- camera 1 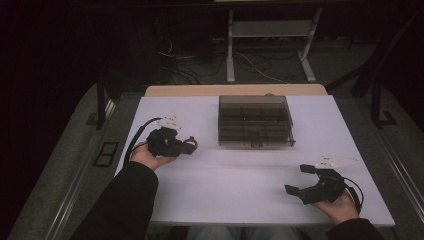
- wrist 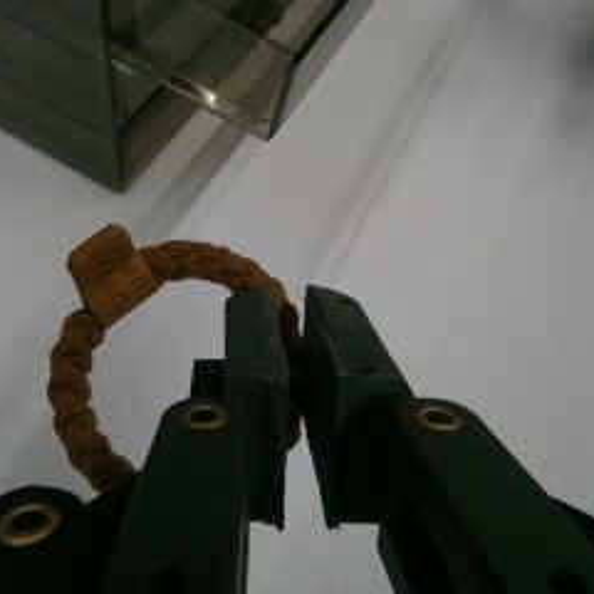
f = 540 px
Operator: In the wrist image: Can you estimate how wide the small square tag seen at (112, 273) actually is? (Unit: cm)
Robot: 1.2cm.
